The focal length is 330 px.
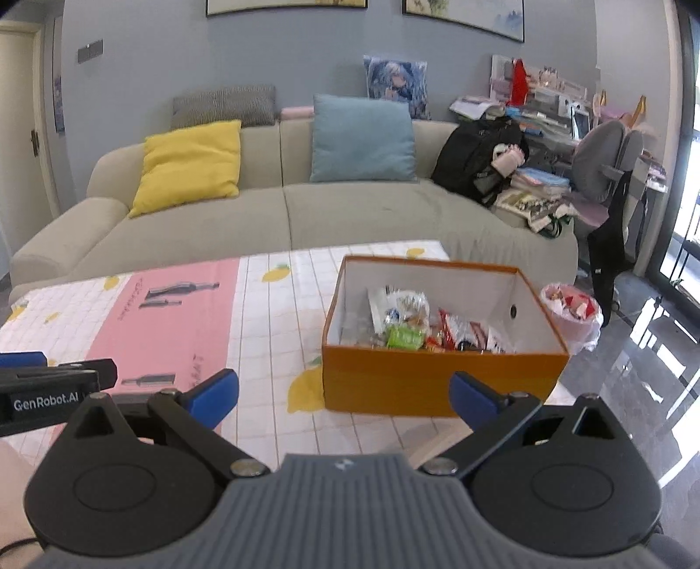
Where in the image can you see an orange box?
[442, 381]

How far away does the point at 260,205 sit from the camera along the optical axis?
41.70 inches

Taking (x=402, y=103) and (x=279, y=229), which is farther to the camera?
(x=402, y=103)

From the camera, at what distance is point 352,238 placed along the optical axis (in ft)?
2.840

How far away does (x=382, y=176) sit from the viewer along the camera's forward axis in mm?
1274

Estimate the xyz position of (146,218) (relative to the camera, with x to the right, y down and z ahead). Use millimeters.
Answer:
(-730, -279, 1010)

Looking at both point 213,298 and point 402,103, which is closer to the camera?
point 213,298

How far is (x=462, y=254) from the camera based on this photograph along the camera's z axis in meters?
0.925

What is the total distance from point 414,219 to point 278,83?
1.039m

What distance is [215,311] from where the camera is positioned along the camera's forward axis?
583mm

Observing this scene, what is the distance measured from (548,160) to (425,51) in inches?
33.19

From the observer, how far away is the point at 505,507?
0.042m

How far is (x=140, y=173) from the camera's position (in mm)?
1197

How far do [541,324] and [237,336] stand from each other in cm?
47.6

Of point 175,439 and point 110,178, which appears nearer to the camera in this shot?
point 175,439

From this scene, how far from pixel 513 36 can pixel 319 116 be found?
4.367 feet

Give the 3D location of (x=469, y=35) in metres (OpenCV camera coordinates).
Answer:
(0.676, -1.434, 1.292)

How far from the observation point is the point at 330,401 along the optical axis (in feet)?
1.281
